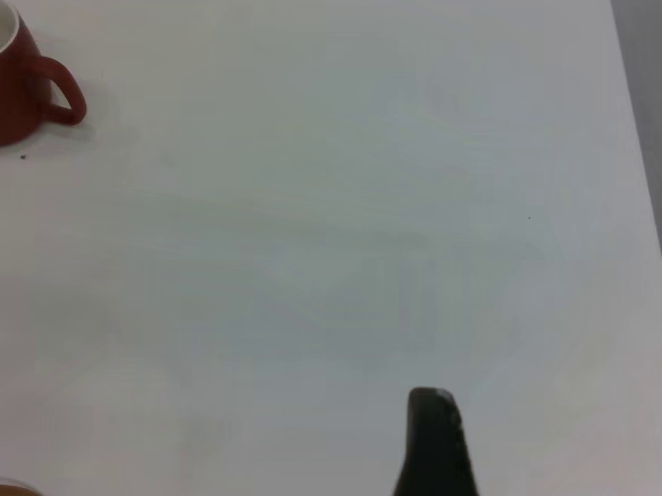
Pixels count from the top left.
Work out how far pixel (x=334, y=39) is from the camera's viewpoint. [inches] 25.6
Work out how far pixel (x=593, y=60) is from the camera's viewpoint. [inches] 26.6
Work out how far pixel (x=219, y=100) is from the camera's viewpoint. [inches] 23.6
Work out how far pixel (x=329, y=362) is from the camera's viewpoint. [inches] 19.5
